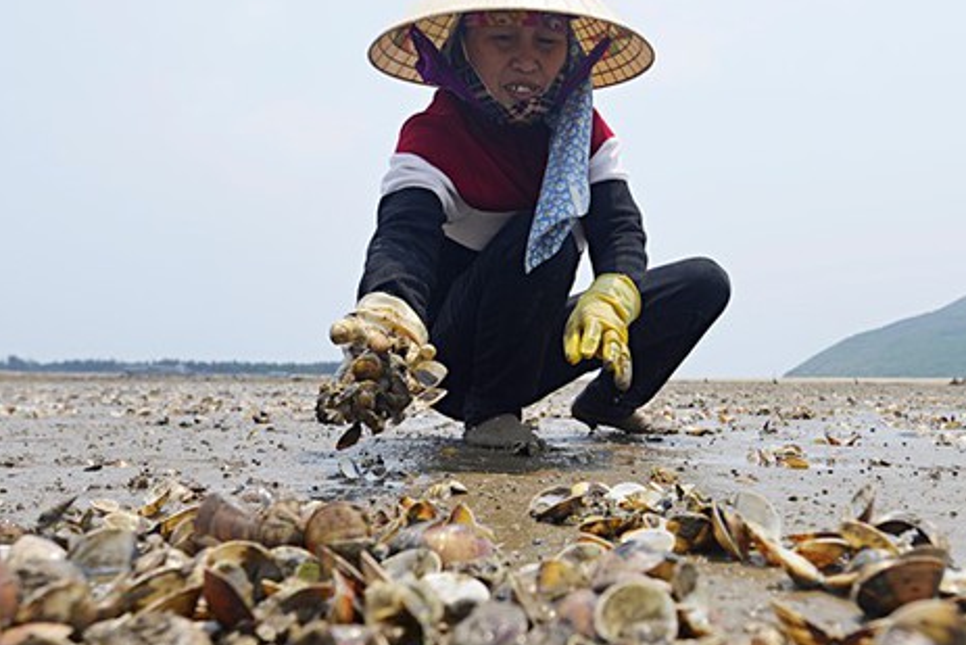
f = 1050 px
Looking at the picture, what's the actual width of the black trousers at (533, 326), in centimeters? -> 33.5
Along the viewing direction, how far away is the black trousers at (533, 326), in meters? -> 1.744
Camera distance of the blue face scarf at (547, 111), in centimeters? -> 171.1
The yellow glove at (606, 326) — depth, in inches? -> 63.1
